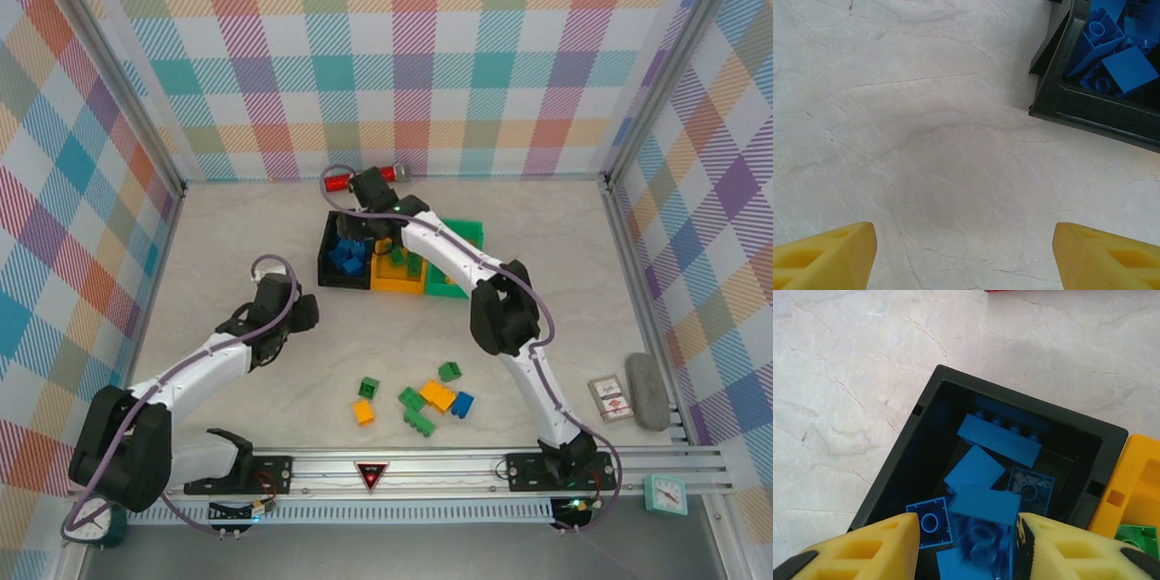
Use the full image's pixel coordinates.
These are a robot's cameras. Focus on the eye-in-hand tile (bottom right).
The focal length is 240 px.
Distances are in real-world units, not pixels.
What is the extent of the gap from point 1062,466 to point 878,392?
0.205 metres

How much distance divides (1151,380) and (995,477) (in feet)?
0.504

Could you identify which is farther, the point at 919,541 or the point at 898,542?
the point at 919,541

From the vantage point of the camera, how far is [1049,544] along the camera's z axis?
2.57 inches

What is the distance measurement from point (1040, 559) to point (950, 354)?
8.93 inches

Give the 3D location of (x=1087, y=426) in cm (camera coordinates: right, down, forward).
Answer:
(6.7, -0.5, 12.7)

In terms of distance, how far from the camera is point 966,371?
0.244m

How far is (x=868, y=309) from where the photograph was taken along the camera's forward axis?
30.5cm

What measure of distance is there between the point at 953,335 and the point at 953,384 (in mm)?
127

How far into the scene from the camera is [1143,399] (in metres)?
0.192

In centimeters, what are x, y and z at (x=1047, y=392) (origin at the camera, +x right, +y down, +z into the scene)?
(7.6, -3.9, 21.5)

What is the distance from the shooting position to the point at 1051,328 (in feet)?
0.752

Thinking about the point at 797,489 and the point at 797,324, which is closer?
the point at 797,489

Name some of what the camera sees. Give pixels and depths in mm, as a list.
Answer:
- black plastic bin (897, 465): 151 mm

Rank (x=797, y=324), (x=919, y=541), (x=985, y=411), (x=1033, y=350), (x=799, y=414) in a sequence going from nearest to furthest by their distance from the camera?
(x=919, y=541) < (x=985, y=411) < (x=1033, y=350) < (x=799, y=414) < (x=797, y=324)

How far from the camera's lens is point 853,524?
148 millimetres

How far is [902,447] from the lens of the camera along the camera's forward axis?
15.2 cm

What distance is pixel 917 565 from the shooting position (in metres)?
0.205
